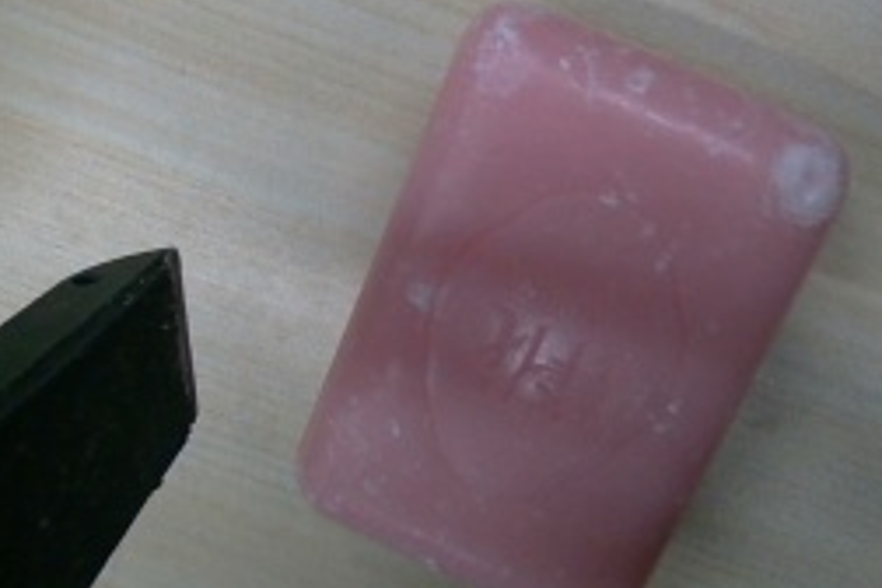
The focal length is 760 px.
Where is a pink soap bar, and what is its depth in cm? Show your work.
Location: (621, 201)
Edges: (449, 572), (676, 68)
Span in pixels = √((676 − 449)² + (572 − 68)²) = 553 px
Actual span ≈ 7.4 cm
Depth = focal length × actual span / span in pixels = 760 × 7.4 / 553 = 10.2 cm
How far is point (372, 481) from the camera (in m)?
0.10
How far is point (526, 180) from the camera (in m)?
0.10
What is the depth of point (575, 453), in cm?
10.0
